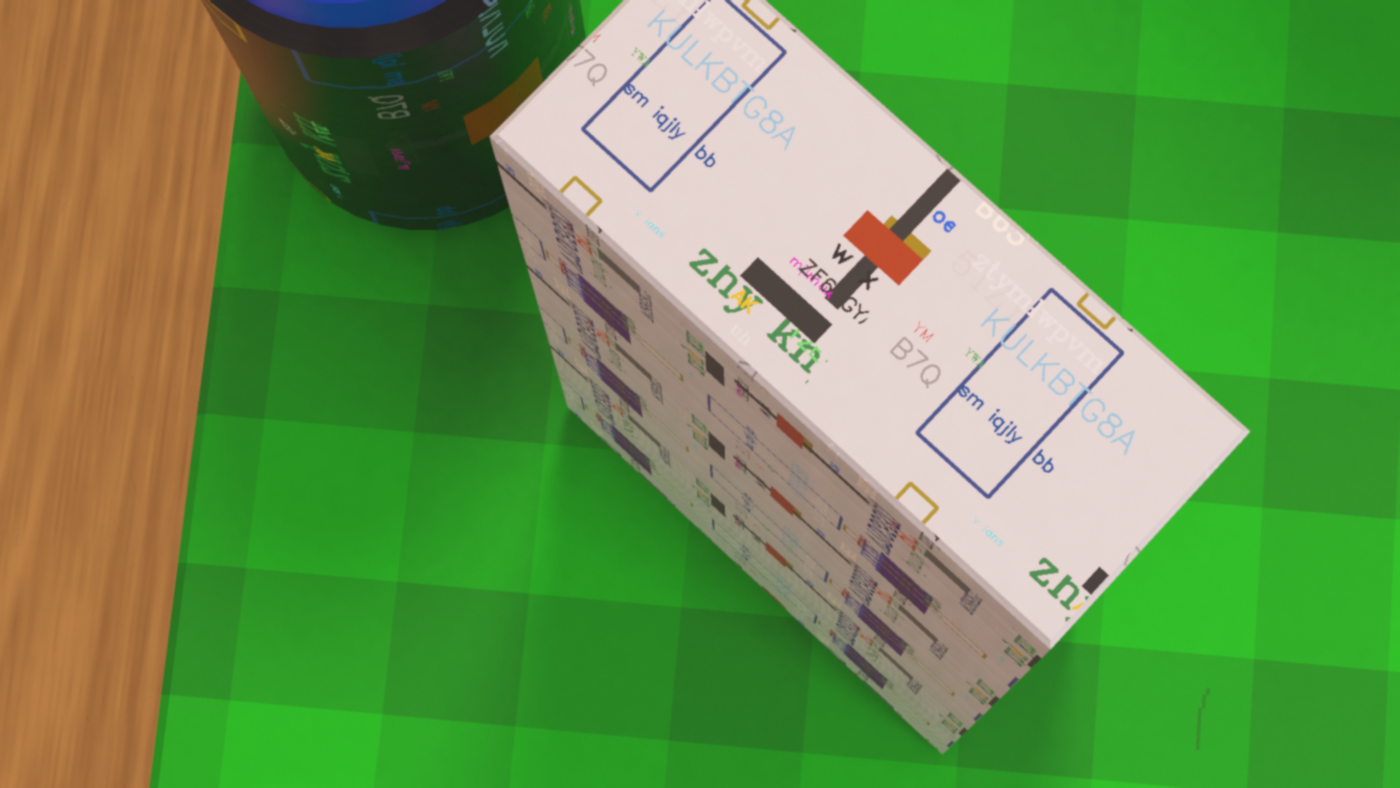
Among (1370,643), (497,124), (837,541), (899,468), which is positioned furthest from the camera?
(1370,643)

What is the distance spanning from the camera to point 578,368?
1.544 ft

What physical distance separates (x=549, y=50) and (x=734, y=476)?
8.7cm

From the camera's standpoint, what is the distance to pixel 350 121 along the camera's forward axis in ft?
1.516

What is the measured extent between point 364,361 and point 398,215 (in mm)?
29

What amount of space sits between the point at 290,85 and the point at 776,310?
0.130m

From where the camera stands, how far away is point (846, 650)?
0.500 metres

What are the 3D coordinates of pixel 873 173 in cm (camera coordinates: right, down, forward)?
(2.1, -2.7, 35.3)

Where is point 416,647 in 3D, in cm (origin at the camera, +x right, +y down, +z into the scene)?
(-5.1, 4.6, 52.0)

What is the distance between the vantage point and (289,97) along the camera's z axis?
1.509 feet

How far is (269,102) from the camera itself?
0.476 metres

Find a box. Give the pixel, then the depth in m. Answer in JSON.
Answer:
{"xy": [841, 352], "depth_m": 0.349}

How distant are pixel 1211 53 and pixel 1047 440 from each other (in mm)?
213

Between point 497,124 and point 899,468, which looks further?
point 497,124

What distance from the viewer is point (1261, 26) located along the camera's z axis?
0.541 m

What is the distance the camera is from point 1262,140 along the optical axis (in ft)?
1.762

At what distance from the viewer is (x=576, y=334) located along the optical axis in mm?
439

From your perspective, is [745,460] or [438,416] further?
[438,416]
